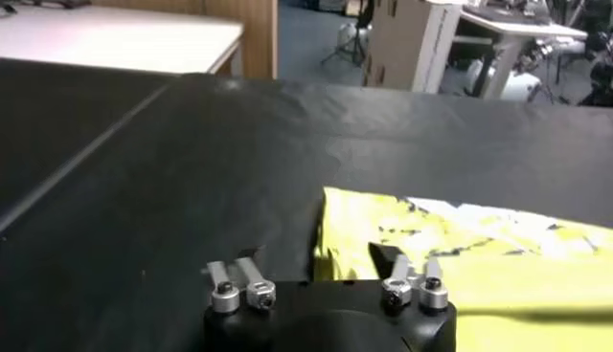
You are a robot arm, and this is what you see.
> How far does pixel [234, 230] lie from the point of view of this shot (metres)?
Approx. 0.302 metres.
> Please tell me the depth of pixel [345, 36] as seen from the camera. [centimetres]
Approx. 377.8 centimetres.
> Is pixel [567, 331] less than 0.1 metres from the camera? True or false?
False.
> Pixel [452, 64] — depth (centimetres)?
Approx. 357.4 centimetres.
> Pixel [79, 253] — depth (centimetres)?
Approx. 26.7 centimetres.
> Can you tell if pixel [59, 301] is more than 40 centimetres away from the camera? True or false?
False.
